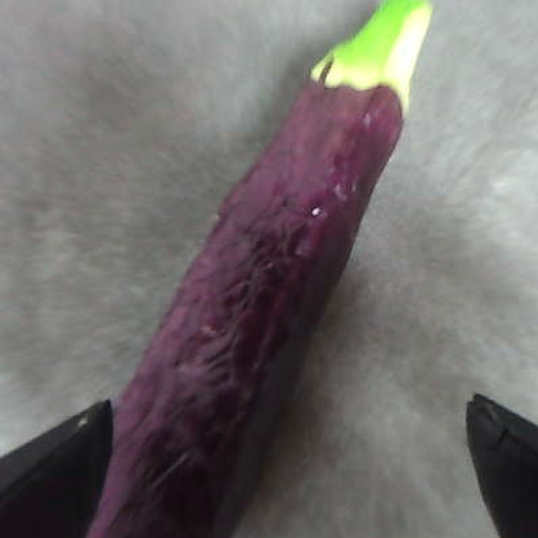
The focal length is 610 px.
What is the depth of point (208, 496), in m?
0.149
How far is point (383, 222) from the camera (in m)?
0.182
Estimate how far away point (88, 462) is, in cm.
11.7
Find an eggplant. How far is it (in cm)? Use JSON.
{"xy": [254, 335], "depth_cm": 15.3}
